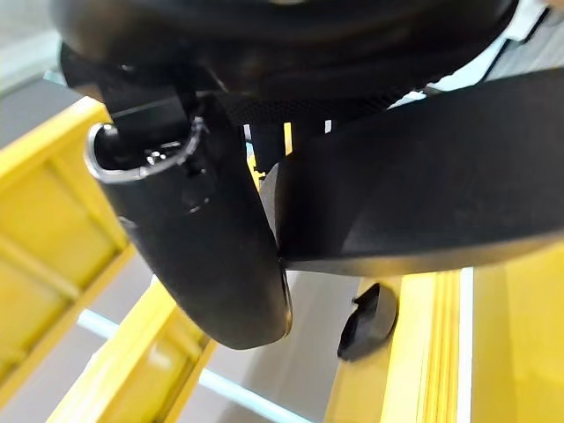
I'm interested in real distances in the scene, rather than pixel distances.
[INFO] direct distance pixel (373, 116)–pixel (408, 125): 1.0 cm
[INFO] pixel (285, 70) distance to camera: 6.0 cm
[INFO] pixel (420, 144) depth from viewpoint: 6.7 cm
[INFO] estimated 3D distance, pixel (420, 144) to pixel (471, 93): 1.4 cm
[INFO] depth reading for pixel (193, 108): 6.4 cm
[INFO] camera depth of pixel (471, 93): 6.0 cm
